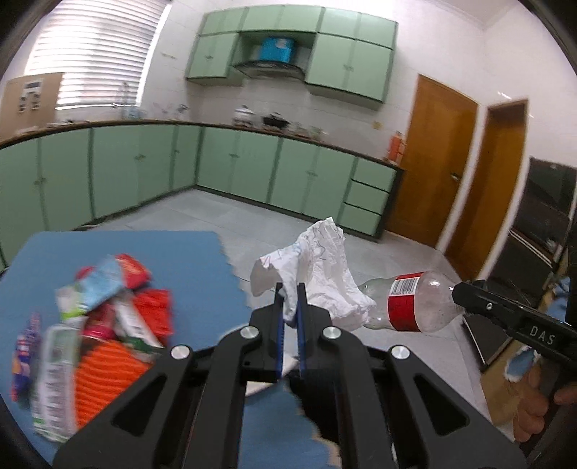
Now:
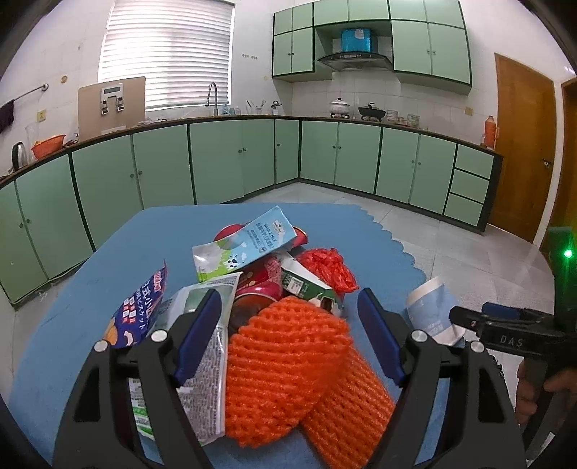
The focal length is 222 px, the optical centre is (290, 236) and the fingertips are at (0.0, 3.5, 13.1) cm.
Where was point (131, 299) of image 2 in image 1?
[21, 335]
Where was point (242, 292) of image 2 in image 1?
[84, 336]
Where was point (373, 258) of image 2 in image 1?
[208, 294]
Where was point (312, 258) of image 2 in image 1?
[144, 302]
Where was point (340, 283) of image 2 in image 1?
[155, 328]
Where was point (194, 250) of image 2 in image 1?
[57, 292]
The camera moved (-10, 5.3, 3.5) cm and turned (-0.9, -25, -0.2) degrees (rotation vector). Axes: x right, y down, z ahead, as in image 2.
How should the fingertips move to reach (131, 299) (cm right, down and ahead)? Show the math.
Same point in image 1: (21, 335)
Lens distortion: too large to triangulate
Depth ≈ 17.4 cm
Right of the camera ≈ -16.1 cm
Down from the camera ≈ 6.4 cm
Offset = (right, down, depth) − fingertips = (-16.1, 6.4, 17.4) − (0.0, 3.5, 13.1) = (-16.1, 2.9, 4.3) cm
If I closed now, would that point be between the fingertips? no
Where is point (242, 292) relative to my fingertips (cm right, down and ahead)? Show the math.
Same point in image 1: (84, 336)
Lens distortion: too large to triangulate
Depth ≈ 18.5 cm
Right of the camera ≈ -4.1 cm
Down from the camera ≈ 4.9 cm
Offset = (right, down, depth) − fingertips = (-4.1, 4.9, 18.5) − (0.0, 3.5, 13.1) = (-4.1, 1.4, 5.4) cm
If I closed now, would that point be between the fingertips? no
